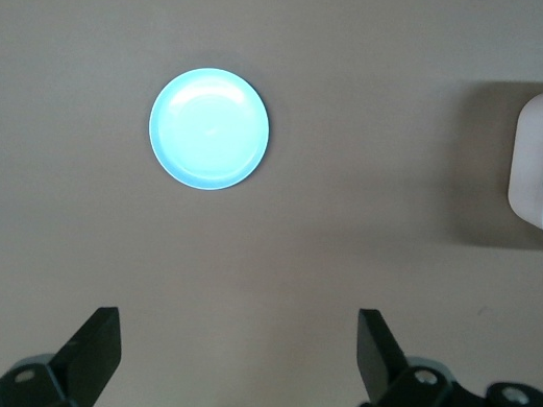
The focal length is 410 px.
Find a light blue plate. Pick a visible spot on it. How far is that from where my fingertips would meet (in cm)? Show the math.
Where the fingertips would meet: pixel (238, 331), depth ≈ 16.4 cm
Light blue plate: pixel (208, 119), depth ≈ 62.7 cm
Ahead = object depth − fingertip depth = 62.7 − 16.4 = 46.3 cm
Right of the fingertips ≈ -7.5 cm
Down from the fingertips ≈ -15.4 cm
Distance = √(ahead² + right² + down²) = √(46.3² + (-7.5)² + (-15.4)²) = 49.4 cm
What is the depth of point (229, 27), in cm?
61.3
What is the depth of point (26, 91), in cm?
64.4
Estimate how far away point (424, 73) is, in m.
0.607
